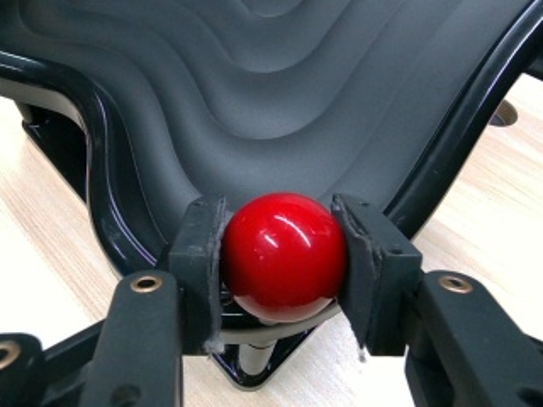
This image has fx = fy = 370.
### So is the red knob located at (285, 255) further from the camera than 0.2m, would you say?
No.

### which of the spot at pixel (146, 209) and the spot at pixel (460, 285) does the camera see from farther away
The spot at pixel (146, 209).

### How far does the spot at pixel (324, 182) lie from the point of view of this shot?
Approximately 0.154m.

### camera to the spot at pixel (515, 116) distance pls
Approximately 0.368m.

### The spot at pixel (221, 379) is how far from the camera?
Approximately 0.201m.

